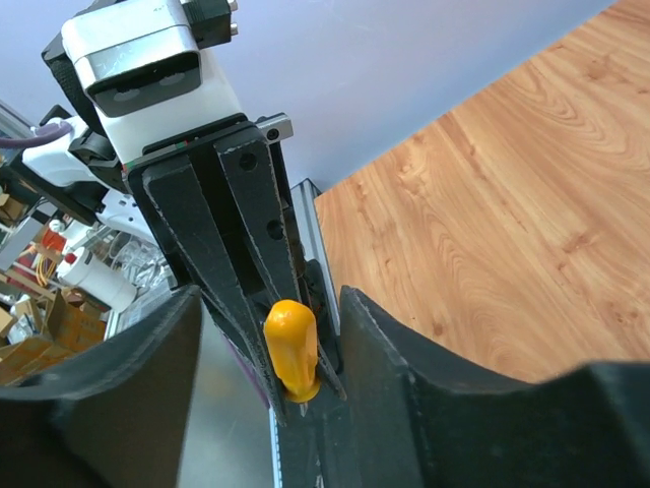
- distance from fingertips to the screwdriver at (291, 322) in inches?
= 0.7
